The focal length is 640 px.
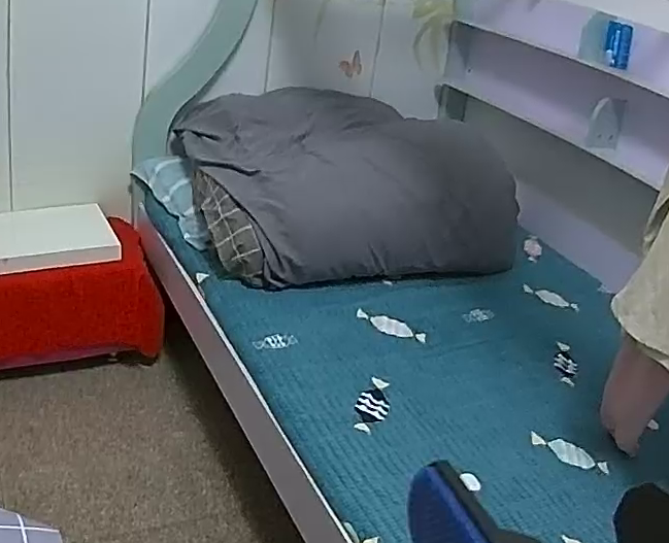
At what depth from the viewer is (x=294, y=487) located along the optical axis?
1084mm

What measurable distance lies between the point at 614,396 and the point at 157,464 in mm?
1080

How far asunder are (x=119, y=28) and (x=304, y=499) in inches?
53.33

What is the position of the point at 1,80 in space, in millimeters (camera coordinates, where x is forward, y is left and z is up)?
(1527, 894, 549)

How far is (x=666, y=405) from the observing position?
134.8cm

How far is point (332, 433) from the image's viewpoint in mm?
1096

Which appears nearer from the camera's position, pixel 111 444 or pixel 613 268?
pixel 111 444

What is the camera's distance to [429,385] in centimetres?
127.5

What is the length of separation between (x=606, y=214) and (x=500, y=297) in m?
0.489

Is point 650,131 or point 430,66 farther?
point 430,66

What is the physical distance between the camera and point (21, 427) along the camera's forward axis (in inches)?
57.96

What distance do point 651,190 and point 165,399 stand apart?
151.8 centimetres

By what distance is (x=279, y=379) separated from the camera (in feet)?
3.958

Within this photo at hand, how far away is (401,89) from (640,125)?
2.929 feet

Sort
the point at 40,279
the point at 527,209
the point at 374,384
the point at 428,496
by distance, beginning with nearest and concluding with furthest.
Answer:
the point at 428,496
the point at 374,384
the point at 40,279
the point at 527,209

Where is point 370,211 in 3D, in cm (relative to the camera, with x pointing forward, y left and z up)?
(150.6, -8.8, 14.0)

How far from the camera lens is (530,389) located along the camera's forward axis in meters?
1.323

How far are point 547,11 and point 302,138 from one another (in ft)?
3.091

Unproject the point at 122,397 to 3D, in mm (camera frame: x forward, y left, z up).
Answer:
(1671, 584, -353)

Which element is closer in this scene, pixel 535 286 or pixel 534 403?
pixel 534 403

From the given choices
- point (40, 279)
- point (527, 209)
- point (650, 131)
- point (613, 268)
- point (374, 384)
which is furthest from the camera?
point (527, 209)

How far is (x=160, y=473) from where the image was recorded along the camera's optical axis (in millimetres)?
1460

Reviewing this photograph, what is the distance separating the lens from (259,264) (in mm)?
1427
